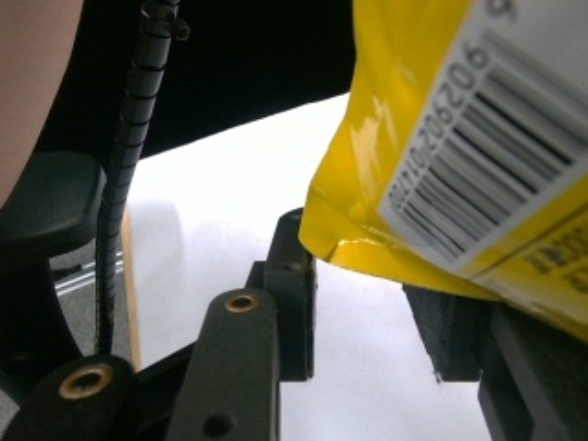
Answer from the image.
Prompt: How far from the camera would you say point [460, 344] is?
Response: It's roughly 3 inches from the lens.

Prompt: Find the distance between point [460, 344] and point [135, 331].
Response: Estimated: 9 inches.

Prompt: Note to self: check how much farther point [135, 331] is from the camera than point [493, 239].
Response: Point [135, 331] is farther by 8 inches.

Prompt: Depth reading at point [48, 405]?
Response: Depth: 2 inches.

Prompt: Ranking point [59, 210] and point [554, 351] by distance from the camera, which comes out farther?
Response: It would be point [59, 210].

